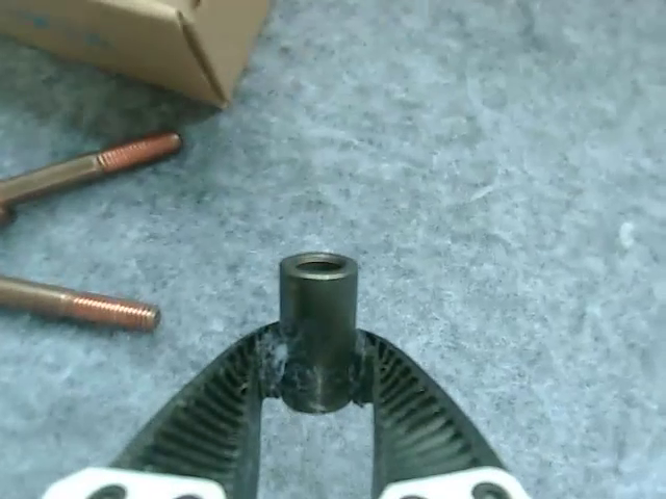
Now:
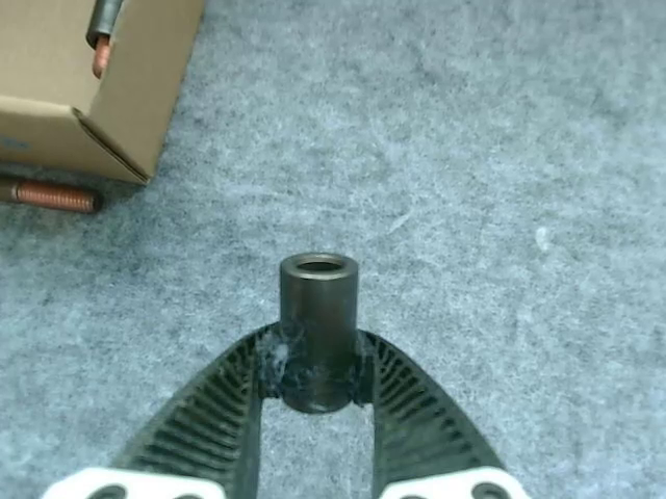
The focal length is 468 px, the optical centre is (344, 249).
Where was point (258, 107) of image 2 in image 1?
[350, 46]
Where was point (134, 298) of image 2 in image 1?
[196, 226]
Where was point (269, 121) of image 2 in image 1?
[359, 62]
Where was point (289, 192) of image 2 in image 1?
[371, 142]
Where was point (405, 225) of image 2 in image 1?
[486, 196]
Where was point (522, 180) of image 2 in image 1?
[616, 170]
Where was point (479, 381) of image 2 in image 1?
[535, 366]
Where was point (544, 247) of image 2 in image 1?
[627, 244]
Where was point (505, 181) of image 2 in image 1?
[597, 168]
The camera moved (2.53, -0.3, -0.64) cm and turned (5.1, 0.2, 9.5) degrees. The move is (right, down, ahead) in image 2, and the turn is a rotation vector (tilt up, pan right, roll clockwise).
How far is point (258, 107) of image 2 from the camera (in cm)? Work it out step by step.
Same point in image 1: (350, 46)
Lens distortion: small
Corrected for the turn = (350, 46) rotated by (-5.1, -0.2, -9.5) degrees = (319, 95)
Disparity in x = 319 - 258 = 61 px
Pixels from centre = 319 - 344 = -25 px
Depth = (focal length * move right - pixels from centre * move ahead) / disparity = (468 * 2.53 - (-25) * (-0.64)) / 61 = (1184.04 - 16) / 61 = 1168.04 / 61 = 19.1 cm
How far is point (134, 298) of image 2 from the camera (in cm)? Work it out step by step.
Same point in image 1: (196, 226)
Lens distortion: small
Corrected for the turn = (196, 226) rotated by (-5.1, -0.2, -9.5) degrees = (196, 292)
Disparity in x = 196 - 134 = 62 px
Pixels from centre = 196 - 344 = -148 px
Depth = (focal length * move right - pixels from centre * move ahead) / disparity = (468 * 2.53 - (-148) * (-0.64)) / 62 = (1184.04 - 94.72) / 62 = 1089.32 / 62 = 17.6 cm
